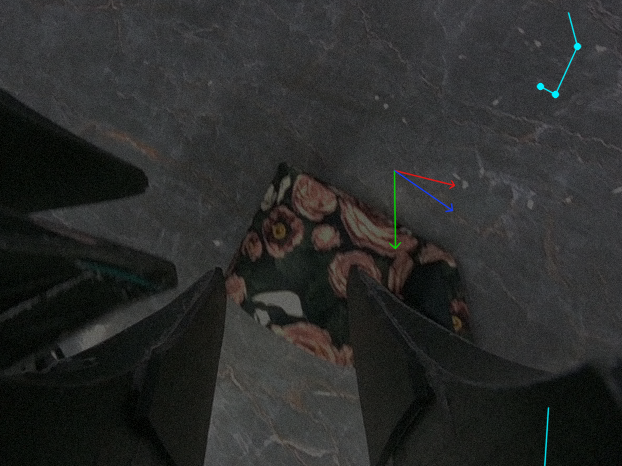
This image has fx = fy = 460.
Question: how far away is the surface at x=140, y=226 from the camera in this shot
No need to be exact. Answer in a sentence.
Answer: The distance between the camera and the surface at x=140, y=226 comes out to 316 mm.

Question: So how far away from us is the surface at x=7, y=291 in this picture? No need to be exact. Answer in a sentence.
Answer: The surface at x=7, y=291 lies at roughly 149 mm from the camera.

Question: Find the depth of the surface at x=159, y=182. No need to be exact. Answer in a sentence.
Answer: From where the picture was taken, the surface at x=159, y=182 is about 312 mm away.

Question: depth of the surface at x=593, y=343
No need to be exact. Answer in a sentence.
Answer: The distance from the camera to the surface at x=593, y=343 is 208 mm.

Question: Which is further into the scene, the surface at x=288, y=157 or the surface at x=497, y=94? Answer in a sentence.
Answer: Of the surface at x=288, y=157 and the surface at x=497, y=94, the one sitting further away is the surface at x=288, y=157.

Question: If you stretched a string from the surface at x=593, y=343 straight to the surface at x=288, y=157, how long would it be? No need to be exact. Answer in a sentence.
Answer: Going straight from the surface at x=593, y=343 to the surface at x=288, y=157 covers 180 mm.

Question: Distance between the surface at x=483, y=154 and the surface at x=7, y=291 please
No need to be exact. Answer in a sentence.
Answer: The distance of the surface at x=483, y=154 from the surface at x=7, y=291 is about 214 mm.

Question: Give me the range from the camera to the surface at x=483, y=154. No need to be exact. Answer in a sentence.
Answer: The estimated depth of the surface at x=483, y=154 from the camera is 230 mm.

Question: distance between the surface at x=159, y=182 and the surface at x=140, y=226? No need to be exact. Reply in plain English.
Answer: Straight-line distance, the surface at x=159, y=182 to the surface at x=140, y=226: 35 mm.

